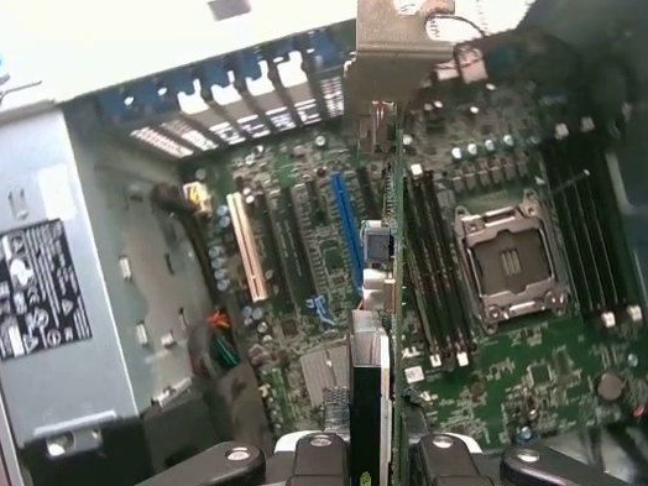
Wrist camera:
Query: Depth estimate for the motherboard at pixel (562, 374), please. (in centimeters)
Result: Depth: 36.9 cm.
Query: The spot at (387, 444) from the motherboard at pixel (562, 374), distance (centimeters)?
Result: I get 30.5 cm.
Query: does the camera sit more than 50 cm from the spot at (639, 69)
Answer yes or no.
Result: No.
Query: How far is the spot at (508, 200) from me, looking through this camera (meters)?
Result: 0.375 m, roughly.
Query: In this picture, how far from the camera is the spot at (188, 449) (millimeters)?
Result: Estimated at 264 mm.
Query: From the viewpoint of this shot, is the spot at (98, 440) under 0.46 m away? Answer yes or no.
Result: Yes.
